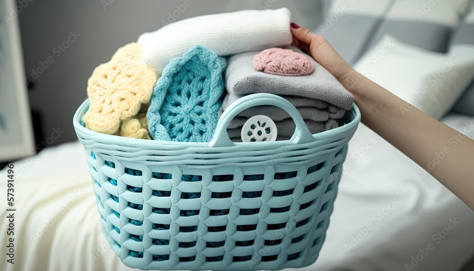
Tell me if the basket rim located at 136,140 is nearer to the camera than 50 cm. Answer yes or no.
No
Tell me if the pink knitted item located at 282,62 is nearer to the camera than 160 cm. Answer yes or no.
Yes
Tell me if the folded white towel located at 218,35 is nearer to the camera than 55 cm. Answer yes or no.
No
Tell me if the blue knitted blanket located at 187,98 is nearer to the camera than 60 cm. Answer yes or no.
No
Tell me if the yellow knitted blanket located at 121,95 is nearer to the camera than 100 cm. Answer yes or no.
Yes
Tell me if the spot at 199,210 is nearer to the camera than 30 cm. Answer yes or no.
No
